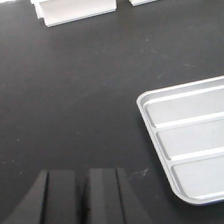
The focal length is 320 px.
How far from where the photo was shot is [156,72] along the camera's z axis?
0.401 metres

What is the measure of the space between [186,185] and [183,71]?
0.168 metres

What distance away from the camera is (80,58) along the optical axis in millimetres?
456

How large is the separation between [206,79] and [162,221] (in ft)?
0.621

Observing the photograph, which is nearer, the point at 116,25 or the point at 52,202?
the point at 52,202

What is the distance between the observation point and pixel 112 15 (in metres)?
0.558

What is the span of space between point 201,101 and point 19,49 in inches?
12.11

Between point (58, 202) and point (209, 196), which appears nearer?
point (58, 202)

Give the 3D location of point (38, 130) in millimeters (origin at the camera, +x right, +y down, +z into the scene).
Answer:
(-80, 21, 345)

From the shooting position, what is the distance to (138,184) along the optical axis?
27.4cm

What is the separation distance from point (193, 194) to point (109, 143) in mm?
92

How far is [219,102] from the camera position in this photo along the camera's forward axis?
0.339 meters

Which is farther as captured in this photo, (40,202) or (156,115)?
(156,115)

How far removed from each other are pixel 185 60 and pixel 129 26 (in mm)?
137

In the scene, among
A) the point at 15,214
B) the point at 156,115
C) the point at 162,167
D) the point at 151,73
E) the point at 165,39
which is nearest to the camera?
the point at 15,214

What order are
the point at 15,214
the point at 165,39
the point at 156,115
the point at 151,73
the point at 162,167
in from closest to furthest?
the point at 15,214, the point at 162,167, the point at 156,115, the point at 151,73, the point at 165,39

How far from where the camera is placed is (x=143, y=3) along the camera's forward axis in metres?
0.575

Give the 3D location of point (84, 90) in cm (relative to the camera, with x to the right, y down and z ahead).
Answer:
(-3.4, -2.7, 39.4)

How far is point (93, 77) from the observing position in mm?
413

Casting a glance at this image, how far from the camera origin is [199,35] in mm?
456

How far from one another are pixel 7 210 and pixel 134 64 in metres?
0.243

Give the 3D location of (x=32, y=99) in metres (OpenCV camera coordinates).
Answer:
(-0.098, -0.015, 0.392)

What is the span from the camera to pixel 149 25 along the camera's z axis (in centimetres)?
50.5
